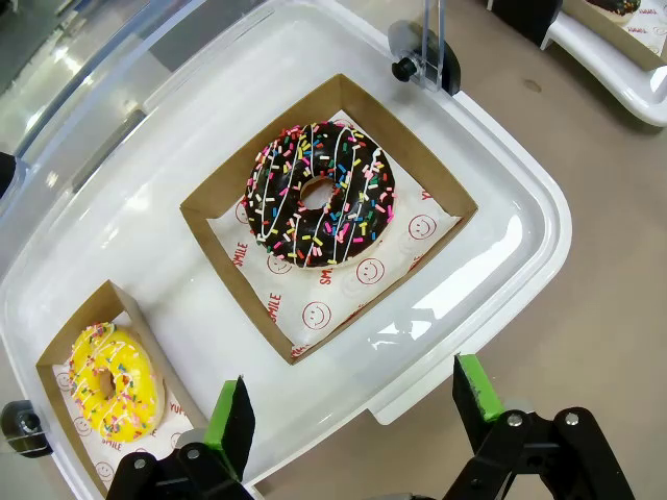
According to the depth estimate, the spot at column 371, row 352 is 23.1 cm from the camera.
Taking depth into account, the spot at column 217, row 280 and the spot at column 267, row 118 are 12.6 cm apart.
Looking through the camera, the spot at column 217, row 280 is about 25.8 cm away.
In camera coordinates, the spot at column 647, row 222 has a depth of 21.6 cm.
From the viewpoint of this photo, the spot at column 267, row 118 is 26.9 cm away.
